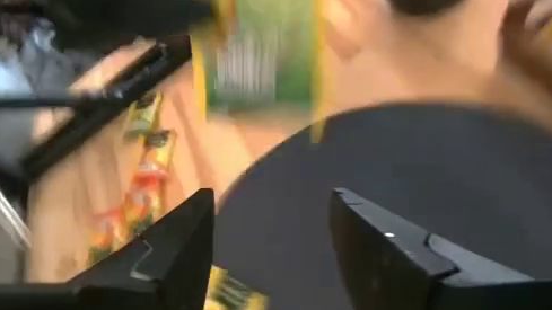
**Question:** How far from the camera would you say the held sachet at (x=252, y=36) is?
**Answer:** 5.4 inches

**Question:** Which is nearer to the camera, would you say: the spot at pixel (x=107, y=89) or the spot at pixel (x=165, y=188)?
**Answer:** the spot at pixel (x=165, y=188)

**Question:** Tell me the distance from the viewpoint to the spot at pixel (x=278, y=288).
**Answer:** 13.1 inches

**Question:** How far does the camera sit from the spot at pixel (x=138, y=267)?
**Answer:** 2.4 inches

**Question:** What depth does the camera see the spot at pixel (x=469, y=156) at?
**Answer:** 12.5 inches

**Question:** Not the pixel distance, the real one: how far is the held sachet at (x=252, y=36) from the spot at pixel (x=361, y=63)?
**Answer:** 11.8 inches

